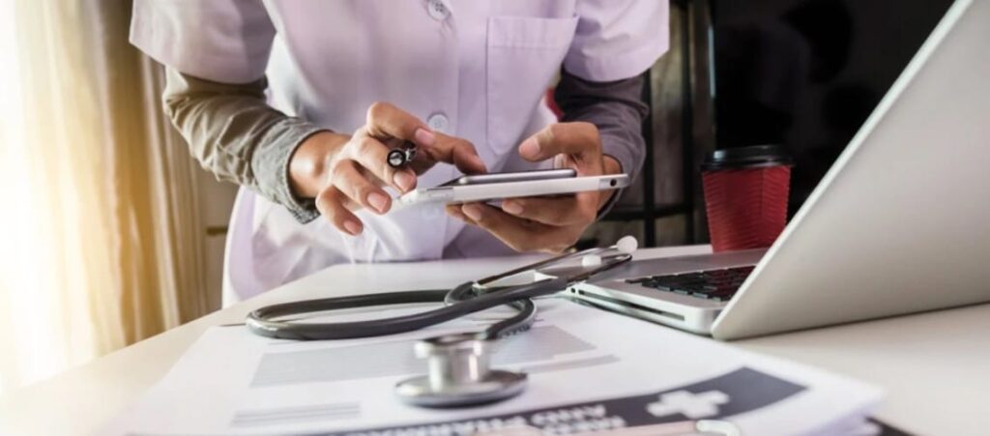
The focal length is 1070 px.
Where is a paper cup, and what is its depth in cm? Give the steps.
Pixel: (745, 196)
Opposite edges: (736, 249), (756, 146)
Size in pixels = sqrt((756 - 736)^2 + (249 - 146)^2) = 105 px
Real size: about 10.5 cm
Distance from the camera = focal length * real size / size in pixels = 1070 * 10.5 / 105 = 107.0 cm
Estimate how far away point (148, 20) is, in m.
1.141
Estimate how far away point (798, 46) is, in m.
1.403
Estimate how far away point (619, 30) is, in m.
1.284
